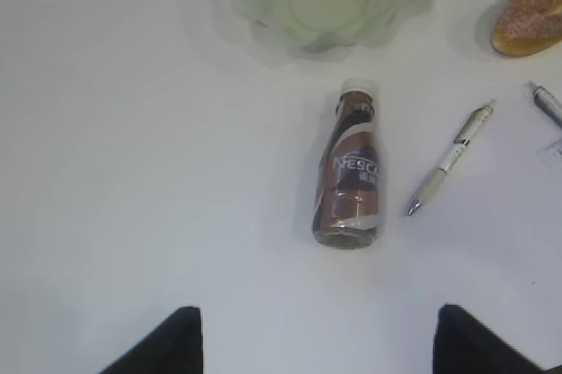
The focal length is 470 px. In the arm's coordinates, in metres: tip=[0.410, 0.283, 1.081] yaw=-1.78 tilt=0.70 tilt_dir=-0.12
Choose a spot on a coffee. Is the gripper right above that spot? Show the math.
Coffee: at (351, 168)
Where the gripper would land: (337, 367)
Gap right in the picture ≈ 0.015 m
Gap up in the picture ≈ 0.163 m
Picture right, in the arm's axes = (cos(yaw), sin(yaw)) = (cos(-1.78), sin(-1.78)) = (-0.208, -0.978)
Picture up, in the arm's axes = (-sin(yaw), cos(yaw)) = (0.978, -0.208)
Move = gap right × picture right + gap up × picture up = 0.015 × (-0.208, -0.978) + 0.163 × (0.978, -0.208) = (0.156, -0.049) m
New position = tip + move = (0.410, 0.283) + (0.156, -0.049) = (0.566, 0.234) m
Distance to move = √(0.156² + (-0.049)²) = 0.164 m
Lined up (within 0.02 m)? 0.164 ≥ 0.02, so no
